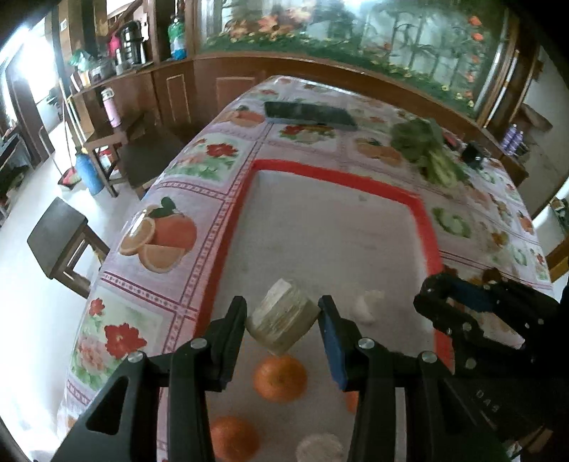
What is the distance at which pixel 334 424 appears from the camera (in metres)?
0.119

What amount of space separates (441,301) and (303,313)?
99 millimetres

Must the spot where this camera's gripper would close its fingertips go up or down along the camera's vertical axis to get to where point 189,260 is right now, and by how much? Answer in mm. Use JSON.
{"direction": "up", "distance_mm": 21}

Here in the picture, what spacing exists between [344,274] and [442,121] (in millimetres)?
1336

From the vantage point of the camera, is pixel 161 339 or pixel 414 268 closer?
pixel 161 339

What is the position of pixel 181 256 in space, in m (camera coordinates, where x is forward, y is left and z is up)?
(0.178, 0.087, -0.010)

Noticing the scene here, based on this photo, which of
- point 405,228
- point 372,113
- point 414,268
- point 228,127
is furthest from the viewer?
point 372,113

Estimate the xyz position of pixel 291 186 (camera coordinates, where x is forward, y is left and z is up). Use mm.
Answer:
(236, -12, 64)

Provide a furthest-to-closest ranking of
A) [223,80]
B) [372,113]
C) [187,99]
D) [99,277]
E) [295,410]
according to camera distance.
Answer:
[187,99]
[223,80]
[372,113]
[99,277]
[295,410]

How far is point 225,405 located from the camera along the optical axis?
0.400 ft

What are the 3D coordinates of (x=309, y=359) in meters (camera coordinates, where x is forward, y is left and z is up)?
(0.147, -0.021, -0.086)

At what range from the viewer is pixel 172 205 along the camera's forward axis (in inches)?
7.91

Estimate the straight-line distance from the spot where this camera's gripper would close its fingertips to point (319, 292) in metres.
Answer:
0.056

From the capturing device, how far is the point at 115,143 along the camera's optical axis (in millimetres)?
831

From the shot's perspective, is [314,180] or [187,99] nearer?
[314,180]

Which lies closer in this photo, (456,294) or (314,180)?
(456,294)

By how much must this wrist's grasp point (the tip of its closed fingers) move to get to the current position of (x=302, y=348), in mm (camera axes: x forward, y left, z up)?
(21, -16, -43)

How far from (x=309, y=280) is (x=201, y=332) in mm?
96

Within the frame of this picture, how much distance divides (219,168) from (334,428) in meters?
0.280

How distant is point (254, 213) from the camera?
8.32 inches

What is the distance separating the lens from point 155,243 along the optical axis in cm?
17.8

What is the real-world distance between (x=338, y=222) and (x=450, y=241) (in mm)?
165

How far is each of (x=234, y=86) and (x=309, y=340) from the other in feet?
4.164

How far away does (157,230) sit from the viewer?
0.605 ft

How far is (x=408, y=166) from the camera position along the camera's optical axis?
0.980ft

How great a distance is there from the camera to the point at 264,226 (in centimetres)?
20.5

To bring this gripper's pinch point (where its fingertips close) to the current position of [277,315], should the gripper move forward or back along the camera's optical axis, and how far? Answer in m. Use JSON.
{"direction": "back", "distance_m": 0.032}
